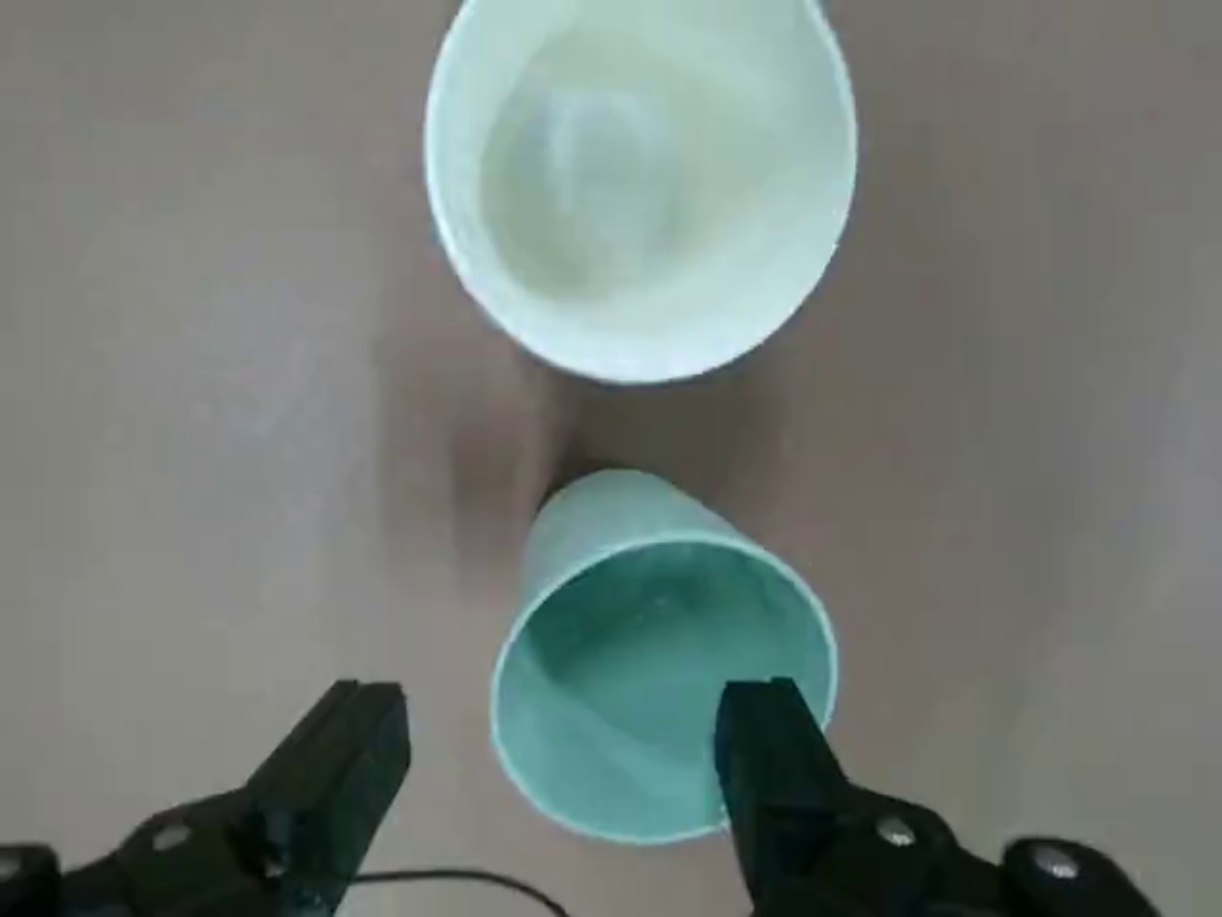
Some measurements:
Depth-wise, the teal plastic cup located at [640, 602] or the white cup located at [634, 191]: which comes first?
the white cup
